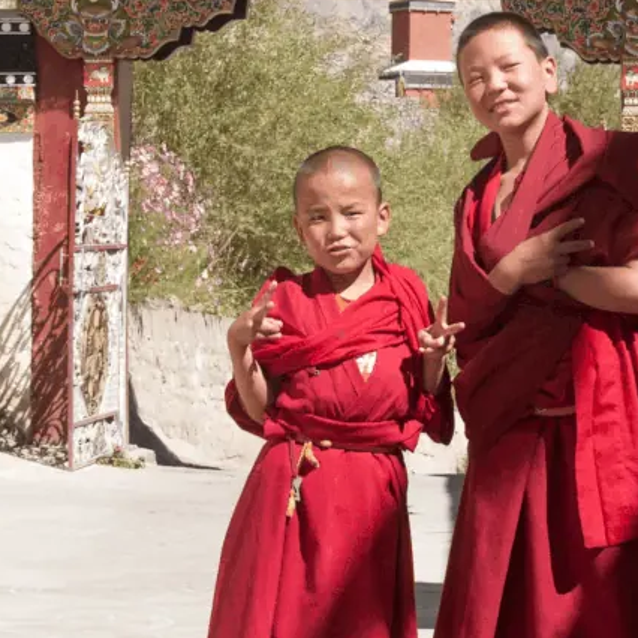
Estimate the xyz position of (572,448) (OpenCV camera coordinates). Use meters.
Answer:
(0.49, 0.25, 3.92)

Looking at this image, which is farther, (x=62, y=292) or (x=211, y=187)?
(x=211, y=187)

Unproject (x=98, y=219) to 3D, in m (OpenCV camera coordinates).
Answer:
(-1.41, -0.64, 12.95)

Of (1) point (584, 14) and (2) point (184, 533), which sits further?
(1) point (584, 14)

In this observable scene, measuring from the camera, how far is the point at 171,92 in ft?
63.3

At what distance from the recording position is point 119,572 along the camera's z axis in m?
8.34

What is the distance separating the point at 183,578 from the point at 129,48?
5.60 meters

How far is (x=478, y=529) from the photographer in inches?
155

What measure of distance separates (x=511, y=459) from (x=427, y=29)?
102 feet

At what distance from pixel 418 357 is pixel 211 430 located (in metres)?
12.3

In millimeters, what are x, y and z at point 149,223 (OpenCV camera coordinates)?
(-1461, -817, 17419)

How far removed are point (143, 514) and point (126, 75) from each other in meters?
4.00

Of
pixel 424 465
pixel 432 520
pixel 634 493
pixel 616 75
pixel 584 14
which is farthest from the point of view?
pixel 616 75

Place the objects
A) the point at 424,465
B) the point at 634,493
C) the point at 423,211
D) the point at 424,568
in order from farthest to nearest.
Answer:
the point at 423,211 > the point at 424,465 > the point at 424,568 > the point at 634,493

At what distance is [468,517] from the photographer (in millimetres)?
3996

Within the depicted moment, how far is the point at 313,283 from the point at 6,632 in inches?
120

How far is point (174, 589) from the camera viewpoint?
7.91 meters

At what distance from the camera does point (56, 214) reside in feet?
43.6

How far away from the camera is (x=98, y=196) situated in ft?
42.3

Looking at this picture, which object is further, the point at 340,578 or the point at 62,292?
the point at 62,292

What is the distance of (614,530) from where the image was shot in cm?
384

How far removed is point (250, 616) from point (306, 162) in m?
0.90

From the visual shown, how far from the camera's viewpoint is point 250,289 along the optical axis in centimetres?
1993
